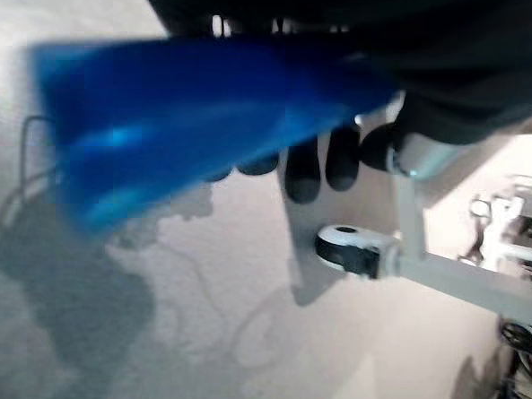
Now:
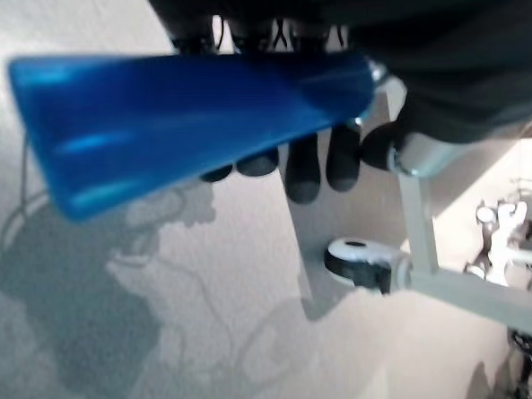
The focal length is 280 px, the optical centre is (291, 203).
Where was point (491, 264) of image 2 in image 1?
[482, 258]
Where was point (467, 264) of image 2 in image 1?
[459, 256]
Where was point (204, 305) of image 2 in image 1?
[198, 290]
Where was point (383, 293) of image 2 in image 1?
[372, 279]
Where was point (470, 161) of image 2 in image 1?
[466, 157]
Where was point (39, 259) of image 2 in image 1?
[37, 241]
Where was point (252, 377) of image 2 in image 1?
[244, 360]
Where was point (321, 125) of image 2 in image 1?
on the gripper
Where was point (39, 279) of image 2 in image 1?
[37, 260]
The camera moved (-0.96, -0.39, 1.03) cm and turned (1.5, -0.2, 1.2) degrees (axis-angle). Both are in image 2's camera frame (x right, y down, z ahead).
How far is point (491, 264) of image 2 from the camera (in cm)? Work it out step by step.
Match in image 1: (482, 258)
Lens distortion: small
With the camera's turn undone = (482, 258) rotated by (-1.5, 0.2, -1.2) degrees = (486, 262)
Disparity in x = 486 - 491 = -5 px, too small to triangulate
Estimated depth ≈ 95.7 cm
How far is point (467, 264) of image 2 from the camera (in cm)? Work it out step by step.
Match in image 1: (459, 256)
Lens distortion: small
With the camera's turn undone = (459, 256) rotated by (-1.5, 0.2, -1.2) degrees = (462, 260)
Disparity in x = 462 - 467 = -5 px, too small to triangulate
Estimated depth ≈ 96.7 cm
